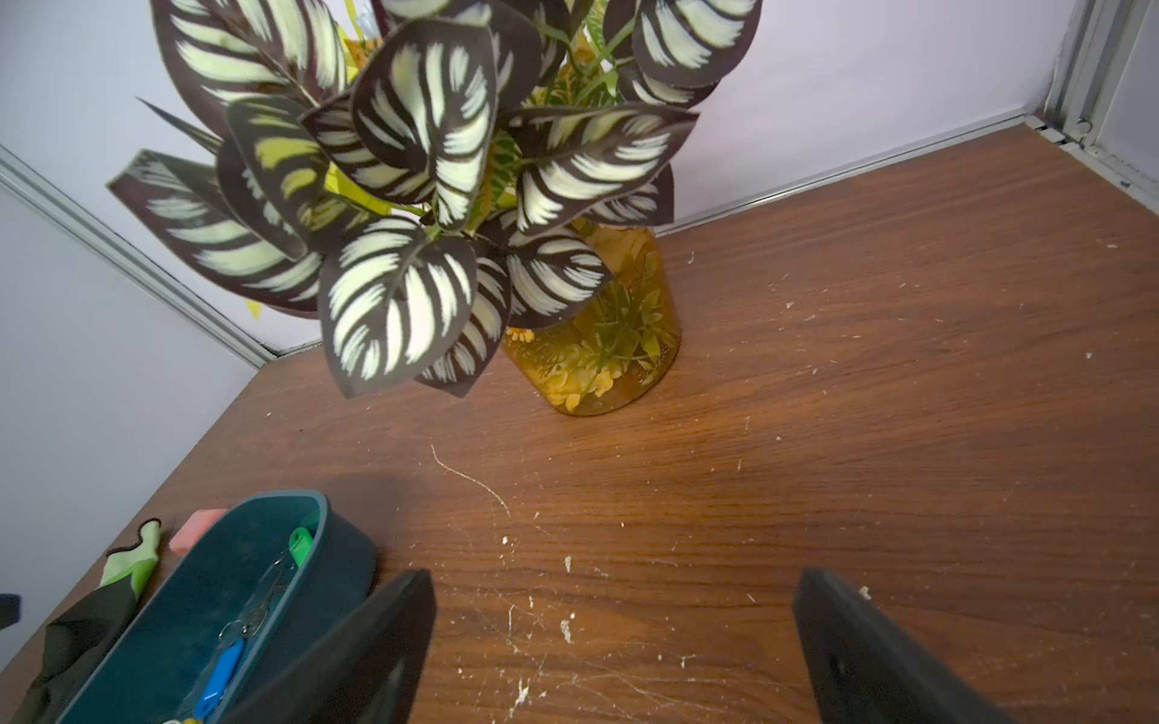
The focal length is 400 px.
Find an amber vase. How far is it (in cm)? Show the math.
Position in the image: (601, 358)
Endpoints: (550, 403), (657, 249)
Size in pixels = √((657 - 550)² + (403 - 249)²) = 188 px
Physical size ≈ 14.8 cm
Depth = focal length × physical size / size in pixels = 400 × 14.8 / 188 = 31.5 cm
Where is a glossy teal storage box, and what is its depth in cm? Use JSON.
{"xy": [139, 687], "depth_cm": 30.0}
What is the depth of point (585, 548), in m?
0.28
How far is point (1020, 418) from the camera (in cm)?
21.7
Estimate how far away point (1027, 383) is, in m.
0.23
